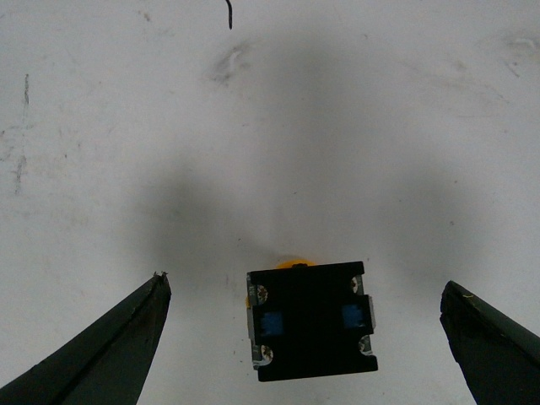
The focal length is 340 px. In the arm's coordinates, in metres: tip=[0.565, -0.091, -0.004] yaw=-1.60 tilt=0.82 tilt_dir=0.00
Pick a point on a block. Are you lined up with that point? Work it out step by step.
Block: at (311, 321)
Going straight down, the gripper lands at: (300, 278)
Error right in the image ≈ 0.002 m
Error up in the image ≈ -0.012 m
Image right, in the arm's axes = (cos(yaw), sin(yaw)) = (cos(-1.60), sin(-1.60)) = (-0.029, -1.000)
Image up, in the arm's axes = (-sin(yaw), cos(yaw)) = (1.000, -0.029)
Move = error right · image right + error up · image up = 0.002 · (-0.029, -1.000) + (-0.012) · (1.000, -0.029) = (-0.012, -0.002) m
Goal = tip + move = (0.565, -0.091) + (-0.012, -0.002) = (0.553, -0.093) m
Distance to move = √((-0.012)² + (-0.002)²) = 0.012 m
Lined up (within 0.02 m)? 0.012 < 0.02, so yes
